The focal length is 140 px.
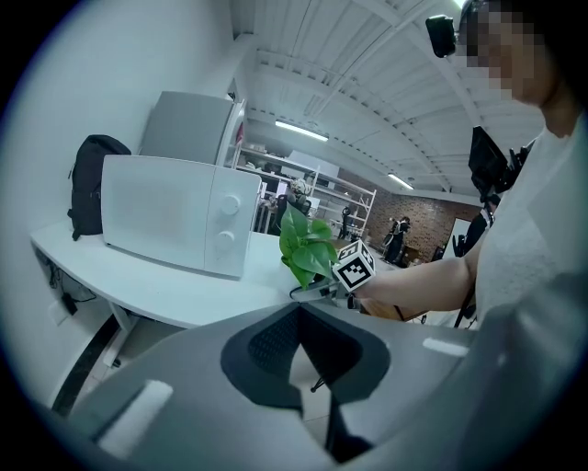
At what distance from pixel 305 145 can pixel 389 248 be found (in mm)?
3813

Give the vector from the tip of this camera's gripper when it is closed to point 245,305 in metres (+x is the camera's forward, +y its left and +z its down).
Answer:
(0.145, 0.112, 0.089)

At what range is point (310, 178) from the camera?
131.32 inches

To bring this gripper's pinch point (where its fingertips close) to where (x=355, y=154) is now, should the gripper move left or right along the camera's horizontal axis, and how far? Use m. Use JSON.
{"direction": "right", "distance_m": 1.625}

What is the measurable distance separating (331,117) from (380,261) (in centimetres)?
386.6

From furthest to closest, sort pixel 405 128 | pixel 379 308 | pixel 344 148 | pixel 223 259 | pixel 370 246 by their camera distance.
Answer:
pixel 370 246
pixel 344 148
pixel 405 128
pixel 379 308
pixel 223 259

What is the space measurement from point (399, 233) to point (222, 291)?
14.725 feet

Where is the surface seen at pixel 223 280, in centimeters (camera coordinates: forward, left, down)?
(30.5, 17.7, 10.8)

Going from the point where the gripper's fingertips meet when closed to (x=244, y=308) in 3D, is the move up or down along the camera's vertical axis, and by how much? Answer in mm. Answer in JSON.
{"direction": "down", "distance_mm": 91}

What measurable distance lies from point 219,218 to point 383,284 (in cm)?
37.4

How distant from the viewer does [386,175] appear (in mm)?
3995

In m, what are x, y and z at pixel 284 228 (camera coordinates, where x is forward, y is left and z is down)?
(0.277, 0.026, -0.014)

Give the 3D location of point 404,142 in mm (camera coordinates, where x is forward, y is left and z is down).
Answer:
(2052, -2128, -1853)

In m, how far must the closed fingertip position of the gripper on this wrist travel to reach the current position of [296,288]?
0.228

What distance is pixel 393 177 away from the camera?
127.05 inches

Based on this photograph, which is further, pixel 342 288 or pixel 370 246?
pixel 370 246

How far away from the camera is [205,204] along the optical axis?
24.7 cm

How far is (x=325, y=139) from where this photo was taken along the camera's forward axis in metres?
2.579

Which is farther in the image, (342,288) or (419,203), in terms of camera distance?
(419,203)

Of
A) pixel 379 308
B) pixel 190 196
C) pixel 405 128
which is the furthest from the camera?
pixel 405 128

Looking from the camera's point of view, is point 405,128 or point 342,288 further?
point 405,128

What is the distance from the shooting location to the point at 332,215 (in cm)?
509.7

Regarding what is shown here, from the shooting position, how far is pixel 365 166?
400.0 centimetres

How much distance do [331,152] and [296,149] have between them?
1.014 meters

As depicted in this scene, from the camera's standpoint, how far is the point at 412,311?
15.55 inches

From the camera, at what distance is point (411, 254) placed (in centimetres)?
361.1

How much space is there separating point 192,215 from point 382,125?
3.078 metres
